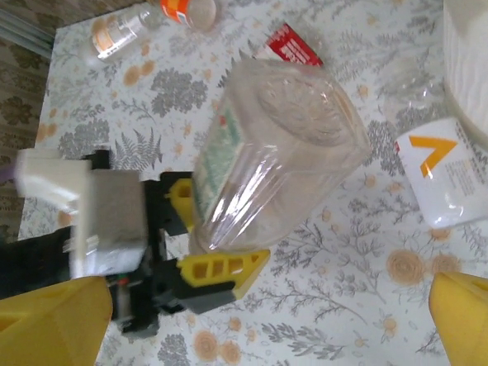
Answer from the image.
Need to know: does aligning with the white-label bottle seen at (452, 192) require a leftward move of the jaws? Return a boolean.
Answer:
False
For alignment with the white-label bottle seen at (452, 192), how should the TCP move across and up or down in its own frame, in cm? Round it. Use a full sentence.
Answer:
The in-plane displacement from the gripper axis to the white-label bottle seen at (452, 192) amounts to 17 centimetres right and 7 centimetres down.
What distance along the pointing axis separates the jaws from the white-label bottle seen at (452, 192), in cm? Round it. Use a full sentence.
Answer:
To be level with the white-label bottle seen at (452, 192), the gripper must still advance 19 centimetres.
